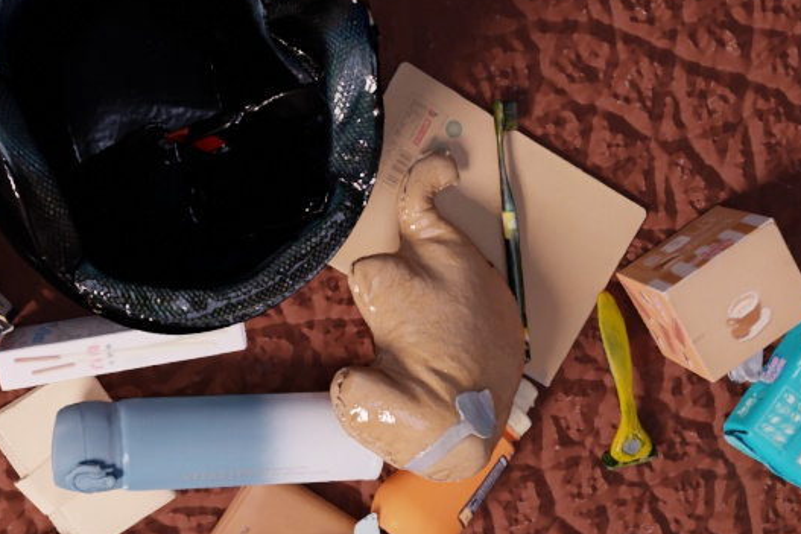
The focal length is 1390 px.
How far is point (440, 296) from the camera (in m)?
0.904
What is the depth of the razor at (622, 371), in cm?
102.4
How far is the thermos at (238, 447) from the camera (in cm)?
94.2
